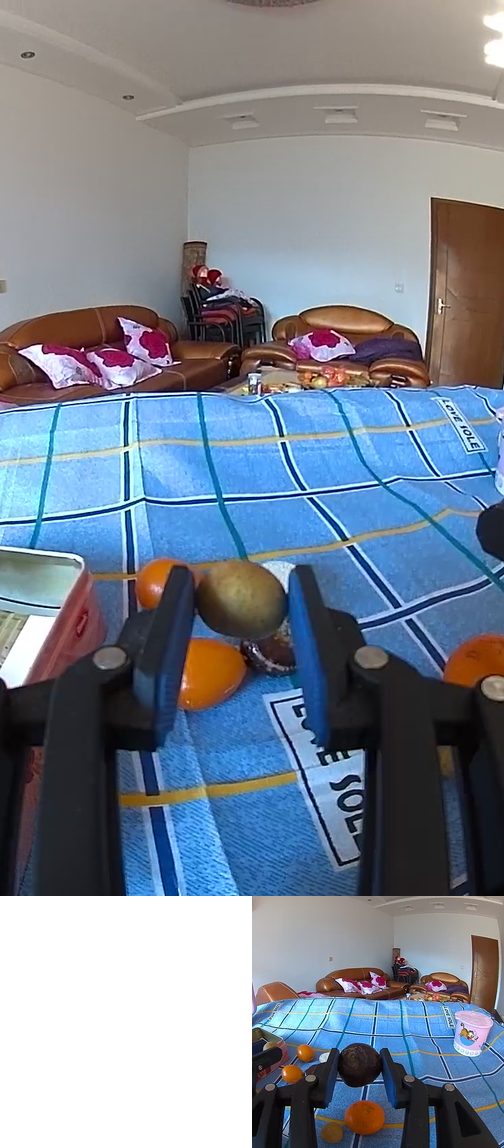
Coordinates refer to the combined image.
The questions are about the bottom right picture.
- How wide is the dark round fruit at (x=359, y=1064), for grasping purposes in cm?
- 3 cm.
